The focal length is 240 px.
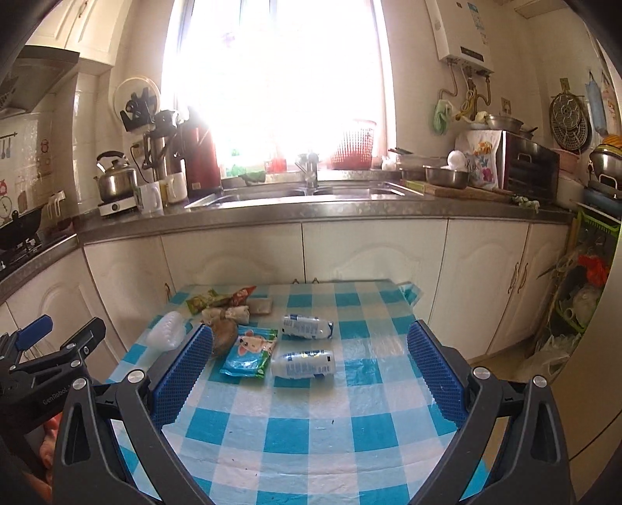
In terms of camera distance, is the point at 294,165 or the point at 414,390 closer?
the point at 414,390

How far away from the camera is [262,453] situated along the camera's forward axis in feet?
0.70

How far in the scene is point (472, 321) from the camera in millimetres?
736

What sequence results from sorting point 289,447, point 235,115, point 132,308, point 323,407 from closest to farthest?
point 289,447, point 323,407, point 132,308, point 235,115

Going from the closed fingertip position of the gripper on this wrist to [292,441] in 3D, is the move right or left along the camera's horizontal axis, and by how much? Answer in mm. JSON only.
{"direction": "left", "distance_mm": 26}

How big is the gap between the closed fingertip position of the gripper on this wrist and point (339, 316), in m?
0.38

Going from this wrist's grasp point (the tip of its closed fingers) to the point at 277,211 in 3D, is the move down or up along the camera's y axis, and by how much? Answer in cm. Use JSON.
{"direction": "up", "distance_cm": 14.3}

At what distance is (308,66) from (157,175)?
900mm

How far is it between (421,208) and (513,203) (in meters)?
0.43

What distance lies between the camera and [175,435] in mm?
216

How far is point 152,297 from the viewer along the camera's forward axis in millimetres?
650

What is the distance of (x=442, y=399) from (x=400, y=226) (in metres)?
0.56

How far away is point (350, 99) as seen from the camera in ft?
3.32

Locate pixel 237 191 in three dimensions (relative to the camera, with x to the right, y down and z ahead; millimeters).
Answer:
(-315, -276, 942)

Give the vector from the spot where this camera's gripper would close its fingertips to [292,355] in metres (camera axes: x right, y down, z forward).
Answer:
(-0.031, 0.109, 0.204)

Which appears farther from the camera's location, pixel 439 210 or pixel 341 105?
pixel 341 105

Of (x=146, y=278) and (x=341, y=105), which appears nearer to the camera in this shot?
(x=146, y=278)

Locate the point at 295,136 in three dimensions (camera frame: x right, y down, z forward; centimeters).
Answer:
(-8.5, -58.3, 105.3)

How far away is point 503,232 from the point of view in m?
0.60

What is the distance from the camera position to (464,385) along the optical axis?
0.199 ft

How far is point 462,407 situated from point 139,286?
848 millimetres

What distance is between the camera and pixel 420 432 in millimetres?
225

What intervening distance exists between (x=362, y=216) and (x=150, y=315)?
29.89 inches

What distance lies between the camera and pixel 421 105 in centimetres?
89.2

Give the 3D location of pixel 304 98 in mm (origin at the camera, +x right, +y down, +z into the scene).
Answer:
(-39, -789, 1005)

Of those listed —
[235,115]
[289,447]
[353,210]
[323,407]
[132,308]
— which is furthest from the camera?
[235,115]

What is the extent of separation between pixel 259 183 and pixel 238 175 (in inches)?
4.67
